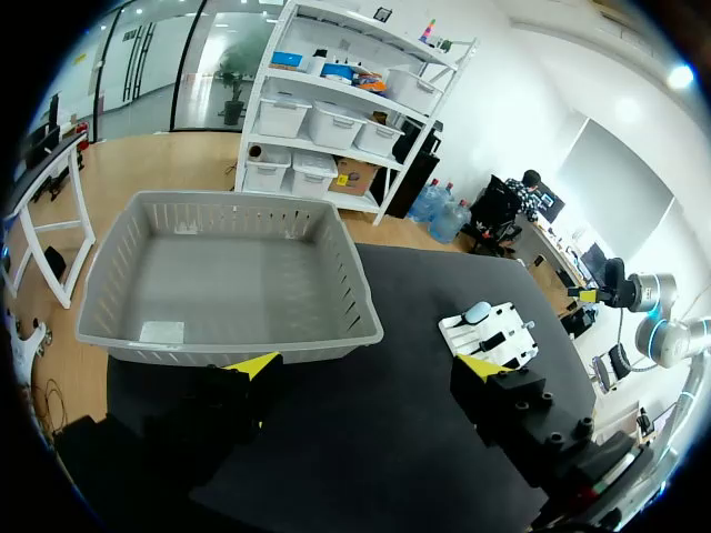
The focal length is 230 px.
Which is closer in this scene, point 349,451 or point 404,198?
point 349,451

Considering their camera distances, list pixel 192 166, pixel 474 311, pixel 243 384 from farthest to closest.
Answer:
pixel 192 166 > pixel 474 311 > pixel 243 384

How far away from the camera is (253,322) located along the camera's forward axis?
270mm

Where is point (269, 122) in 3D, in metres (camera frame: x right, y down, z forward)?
(-0.555, -0.846, 1.056)

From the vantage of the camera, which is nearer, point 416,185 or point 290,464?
point 290,464

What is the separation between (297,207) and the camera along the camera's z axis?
1.167ft

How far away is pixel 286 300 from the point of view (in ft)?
1.03

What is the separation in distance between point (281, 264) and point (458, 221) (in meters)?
2.02

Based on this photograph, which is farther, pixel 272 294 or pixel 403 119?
pixel 403 119

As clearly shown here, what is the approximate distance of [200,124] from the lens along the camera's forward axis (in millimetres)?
2043

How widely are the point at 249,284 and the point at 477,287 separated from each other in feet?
1.63

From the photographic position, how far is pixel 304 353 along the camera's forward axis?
230mm

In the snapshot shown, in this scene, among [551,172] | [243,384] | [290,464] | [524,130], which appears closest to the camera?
[243,384]

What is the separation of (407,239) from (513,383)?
2025mm

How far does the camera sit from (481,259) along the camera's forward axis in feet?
2.13

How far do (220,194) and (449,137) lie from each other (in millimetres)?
2245

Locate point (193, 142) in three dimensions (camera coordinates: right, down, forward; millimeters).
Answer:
(-2005, -1489, 1852)

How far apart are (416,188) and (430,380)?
6.342 ft

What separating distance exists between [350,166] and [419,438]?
5.625ft

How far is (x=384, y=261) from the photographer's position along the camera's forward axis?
0.45 metres

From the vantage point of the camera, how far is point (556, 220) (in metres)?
2.12

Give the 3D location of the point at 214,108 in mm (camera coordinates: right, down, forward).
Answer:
(-1942, -2084, 1971)

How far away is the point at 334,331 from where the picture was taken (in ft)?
1.01
